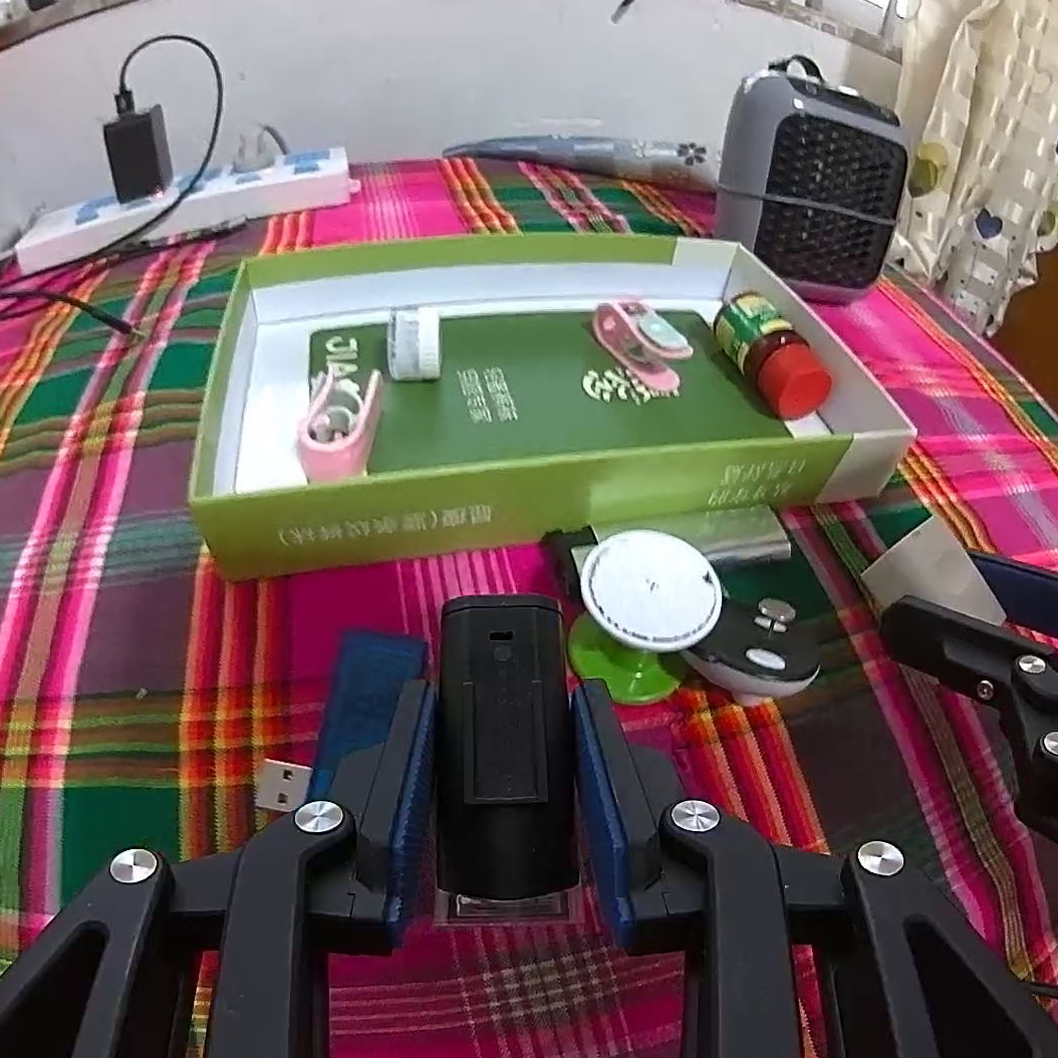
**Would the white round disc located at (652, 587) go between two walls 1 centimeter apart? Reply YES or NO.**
NO

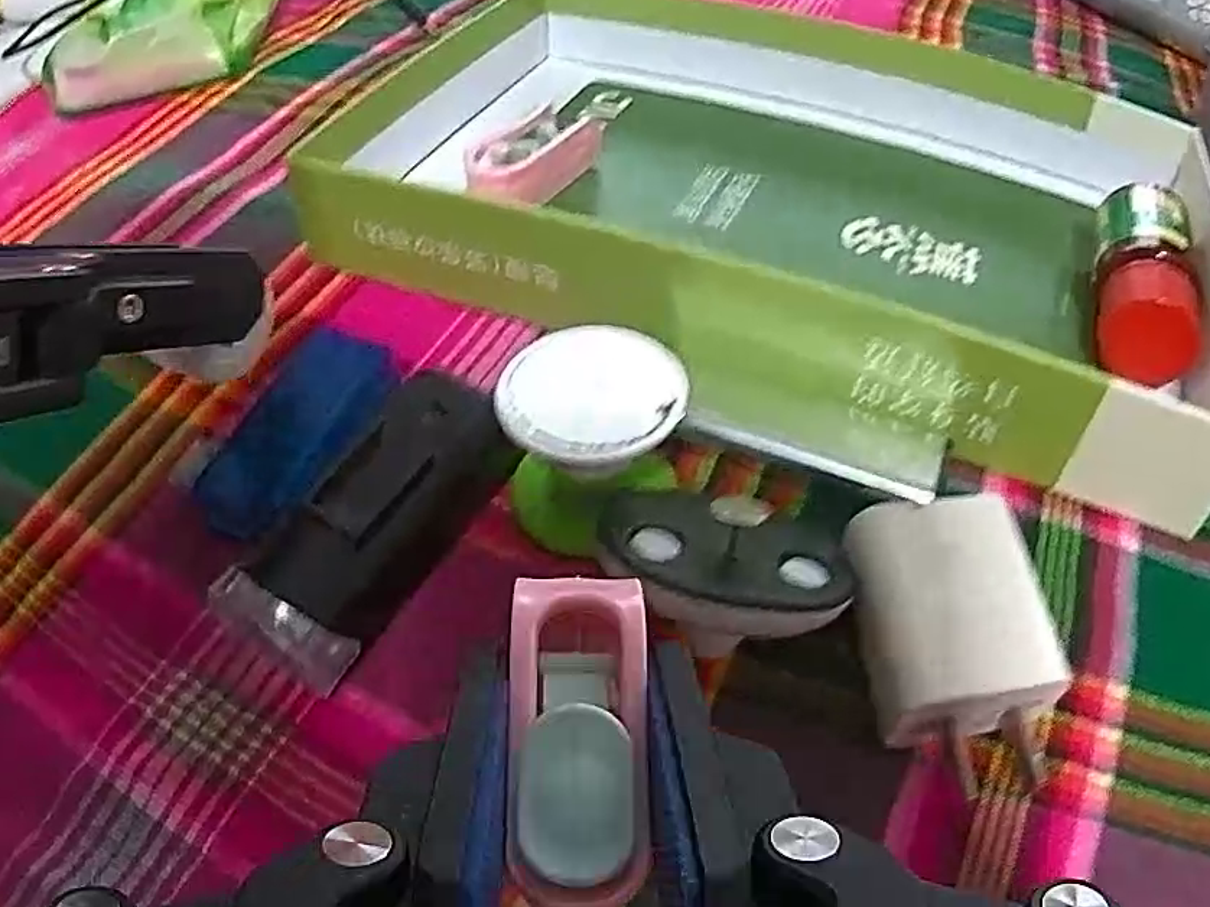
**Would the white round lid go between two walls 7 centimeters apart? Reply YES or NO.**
YES

